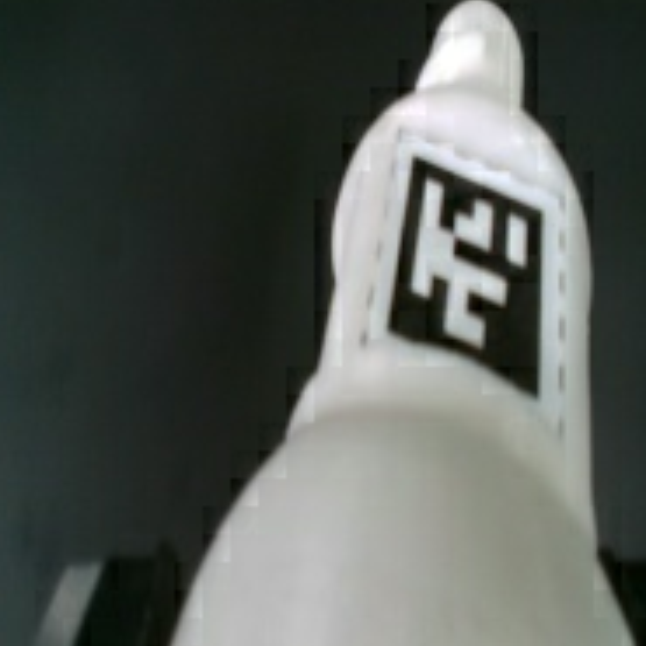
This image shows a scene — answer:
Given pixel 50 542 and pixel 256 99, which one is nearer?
pixel 50 542

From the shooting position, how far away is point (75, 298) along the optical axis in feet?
0.618

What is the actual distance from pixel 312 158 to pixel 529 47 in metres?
0.089

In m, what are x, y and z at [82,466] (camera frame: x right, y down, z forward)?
(-0.077, 0.026, 0.182)

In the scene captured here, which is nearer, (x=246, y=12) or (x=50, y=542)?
(x=50, y=542)

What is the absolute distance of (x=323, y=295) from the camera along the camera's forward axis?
0.635 ft

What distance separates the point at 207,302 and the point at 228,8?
63mm

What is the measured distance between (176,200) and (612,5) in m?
0.175

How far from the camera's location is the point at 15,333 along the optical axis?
0.186 metres

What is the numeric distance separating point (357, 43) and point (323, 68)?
1.5cm

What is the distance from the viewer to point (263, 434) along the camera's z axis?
0.187m

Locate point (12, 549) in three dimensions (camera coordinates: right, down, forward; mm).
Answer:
(-97, 40, 179)

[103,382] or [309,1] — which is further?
[309,1]

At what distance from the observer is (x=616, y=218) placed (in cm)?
20.4

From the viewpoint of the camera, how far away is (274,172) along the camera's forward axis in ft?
0.648

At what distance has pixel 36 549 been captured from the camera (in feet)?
0.587

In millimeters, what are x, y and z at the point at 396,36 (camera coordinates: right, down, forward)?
(28, -61, 207)

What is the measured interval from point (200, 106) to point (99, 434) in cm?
7.2

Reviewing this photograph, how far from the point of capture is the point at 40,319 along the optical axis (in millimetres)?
187

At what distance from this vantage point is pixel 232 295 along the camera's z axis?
0.191 meters

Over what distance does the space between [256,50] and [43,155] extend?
0.076 meters
